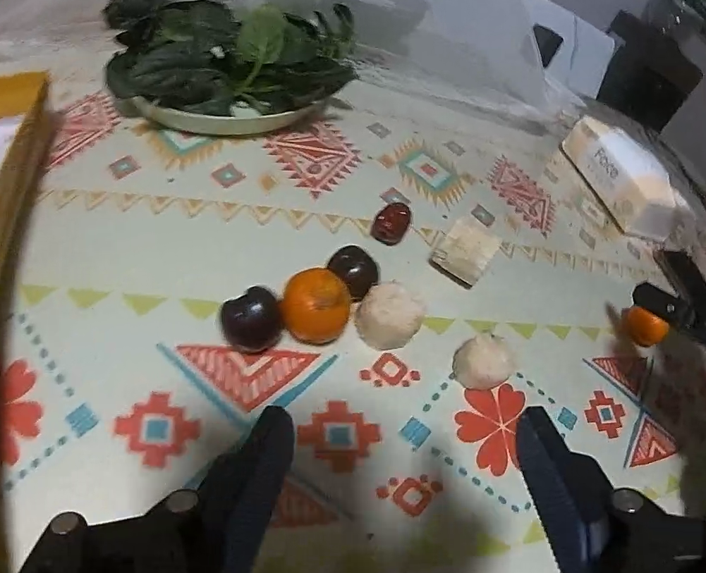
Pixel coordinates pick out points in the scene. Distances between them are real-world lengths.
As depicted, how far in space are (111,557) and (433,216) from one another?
0.890 feet

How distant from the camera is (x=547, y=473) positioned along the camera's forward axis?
0.283 feet

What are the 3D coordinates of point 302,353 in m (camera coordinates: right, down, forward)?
(-0.024, 0.031, 0.200)

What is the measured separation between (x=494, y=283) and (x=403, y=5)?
1.154 feet

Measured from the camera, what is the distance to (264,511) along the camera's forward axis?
8.7cm

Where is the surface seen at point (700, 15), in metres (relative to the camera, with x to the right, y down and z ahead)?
(1.209, -1.020, 0.954)

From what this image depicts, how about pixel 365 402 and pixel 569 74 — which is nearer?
pixel 365 402

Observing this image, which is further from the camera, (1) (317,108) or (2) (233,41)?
(1) (317,108)

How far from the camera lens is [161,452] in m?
0.153

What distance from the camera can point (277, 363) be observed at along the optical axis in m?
0.194

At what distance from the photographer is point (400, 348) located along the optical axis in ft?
0.713

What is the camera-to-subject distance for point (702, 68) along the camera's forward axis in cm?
132.8

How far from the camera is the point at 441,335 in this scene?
0.230 m

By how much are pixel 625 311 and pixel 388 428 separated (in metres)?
0.232

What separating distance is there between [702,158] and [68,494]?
2754mm

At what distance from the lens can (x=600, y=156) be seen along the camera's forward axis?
0.386 metres

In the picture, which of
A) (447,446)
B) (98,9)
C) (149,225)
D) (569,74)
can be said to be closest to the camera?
(447,446)

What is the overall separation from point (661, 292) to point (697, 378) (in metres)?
0.127

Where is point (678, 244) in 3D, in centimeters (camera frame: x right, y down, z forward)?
(38.9, -5.5, 41.5)

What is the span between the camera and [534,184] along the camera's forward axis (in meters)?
0.371

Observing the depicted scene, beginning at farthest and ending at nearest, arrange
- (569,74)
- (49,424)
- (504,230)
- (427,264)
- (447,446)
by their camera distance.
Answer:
1. (569,74)
2. (504,230)
3. (427,264)
4. (447,446)
5. (49,424)

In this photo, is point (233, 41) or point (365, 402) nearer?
point (365, 402)

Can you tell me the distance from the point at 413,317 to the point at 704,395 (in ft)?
0.907
